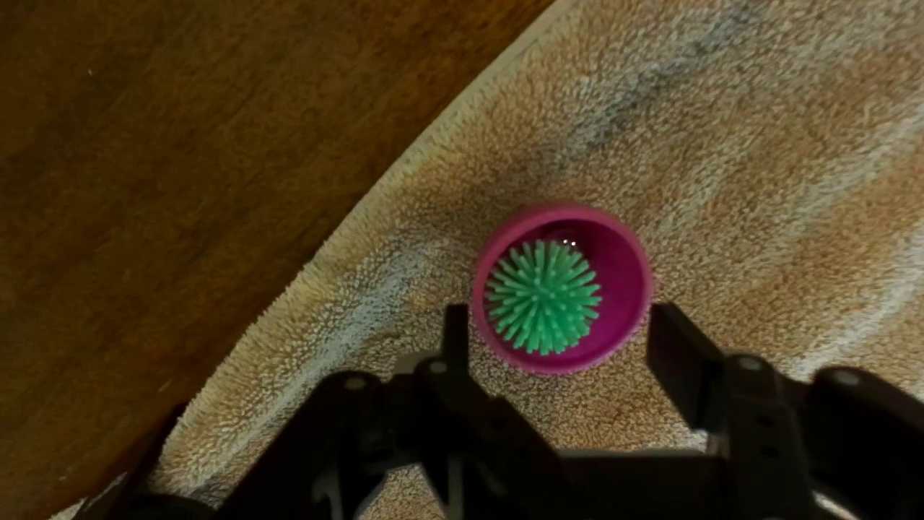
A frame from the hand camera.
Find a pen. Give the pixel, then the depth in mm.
I'd need a view that shows the pen, and this one doesn't.
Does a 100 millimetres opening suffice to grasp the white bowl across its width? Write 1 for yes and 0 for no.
I don't see a white bowl.
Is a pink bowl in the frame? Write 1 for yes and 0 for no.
1
